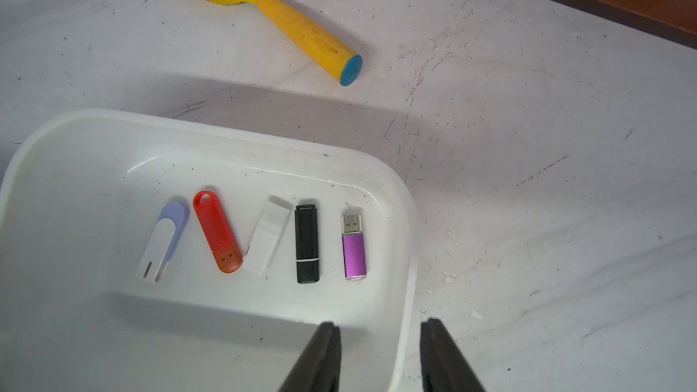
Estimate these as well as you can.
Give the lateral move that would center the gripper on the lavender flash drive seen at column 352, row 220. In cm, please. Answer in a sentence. The lateral move that lines the hand up with the lavender flash drive seen at column 352, row 220 is 2.4 centimetres to the left.
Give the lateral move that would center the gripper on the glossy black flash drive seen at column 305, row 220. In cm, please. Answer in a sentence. The lateral move that lines the hand up with the glossy black flash drive seen at column 305, row 220 is 6.0 centimetres to the left.
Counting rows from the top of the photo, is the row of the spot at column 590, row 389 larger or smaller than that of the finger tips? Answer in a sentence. The row number is larger for the spot at column 590, row 389.
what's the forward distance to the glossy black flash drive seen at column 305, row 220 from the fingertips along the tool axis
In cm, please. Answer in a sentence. Moving straight along its axis, the tool tip reaches the level of the glossy black flash drive seen at column 305, row 220 after 12.1 centimetres.
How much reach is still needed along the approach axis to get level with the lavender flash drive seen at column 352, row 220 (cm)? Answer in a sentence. The axial distance from the jaws to the lavender flash drive seen at column 352, row 220 is 12.6 centimetres.
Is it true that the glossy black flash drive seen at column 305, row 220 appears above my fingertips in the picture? Yes.
